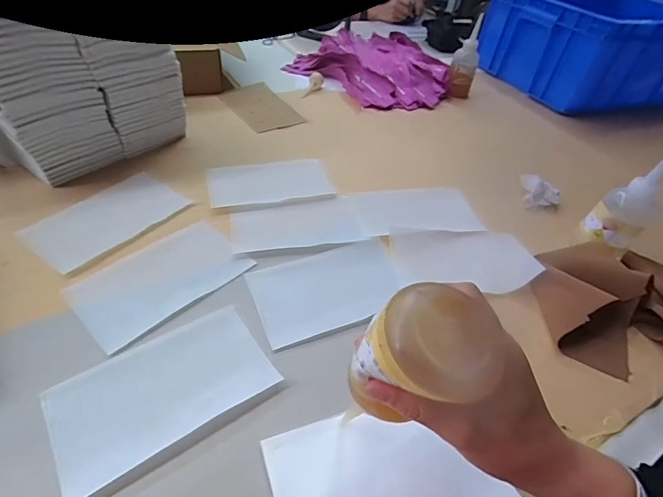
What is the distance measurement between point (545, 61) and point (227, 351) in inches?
38.34

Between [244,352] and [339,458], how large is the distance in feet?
0.434

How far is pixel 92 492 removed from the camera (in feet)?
0.951

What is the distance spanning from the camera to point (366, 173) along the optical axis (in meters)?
0.672

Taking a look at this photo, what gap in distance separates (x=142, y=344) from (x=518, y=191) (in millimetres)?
557

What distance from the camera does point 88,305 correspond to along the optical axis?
1.318 ft

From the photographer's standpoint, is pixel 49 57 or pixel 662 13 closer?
pixel 49 57

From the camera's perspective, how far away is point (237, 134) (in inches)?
26.92

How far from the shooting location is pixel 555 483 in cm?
22.0

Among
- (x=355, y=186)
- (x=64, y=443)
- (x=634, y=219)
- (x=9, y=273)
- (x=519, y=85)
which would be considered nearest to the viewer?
(x=64, y=443)

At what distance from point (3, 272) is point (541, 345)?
23.09 inches

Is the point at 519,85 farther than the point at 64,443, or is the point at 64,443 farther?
the point at 519,85

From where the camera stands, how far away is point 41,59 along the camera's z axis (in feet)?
1.495

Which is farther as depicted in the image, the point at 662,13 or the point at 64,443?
the point at 662,13

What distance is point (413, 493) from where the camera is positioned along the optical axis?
30.1 cm

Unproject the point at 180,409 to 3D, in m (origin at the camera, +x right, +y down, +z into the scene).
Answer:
(-0.131, 0.141, 0.340)

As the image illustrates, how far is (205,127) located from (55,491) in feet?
1.857

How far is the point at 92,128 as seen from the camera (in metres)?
0.535

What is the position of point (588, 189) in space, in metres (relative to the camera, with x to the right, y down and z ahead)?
(0.384, -0.088, 0.582)

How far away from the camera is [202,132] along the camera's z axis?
68.0 cm

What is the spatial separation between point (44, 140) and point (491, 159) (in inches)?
25.40

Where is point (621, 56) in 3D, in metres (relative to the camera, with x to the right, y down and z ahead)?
(0.647, -0.429, 0.870)

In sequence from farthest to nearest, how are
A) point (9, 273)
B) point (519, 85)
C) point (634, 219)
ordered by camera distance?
point (519, 85) > point (634, 219) > point (9, 273)
